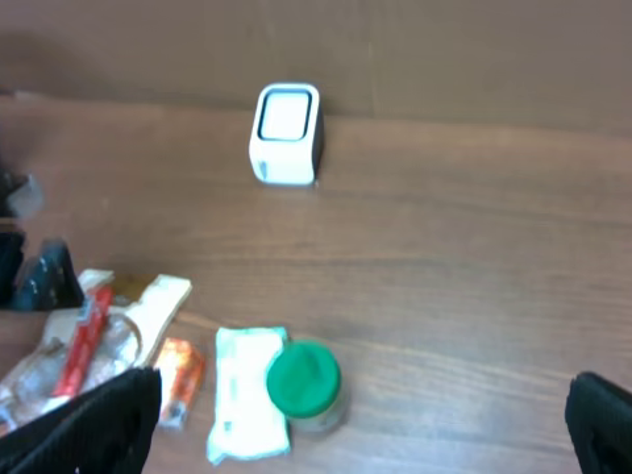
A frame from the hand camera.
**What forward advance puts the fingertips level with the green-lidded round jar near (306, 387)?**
0.212 m

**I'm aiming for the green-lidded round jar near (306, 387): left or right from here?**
left

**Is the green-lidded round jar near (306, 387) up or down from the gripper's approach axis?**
down

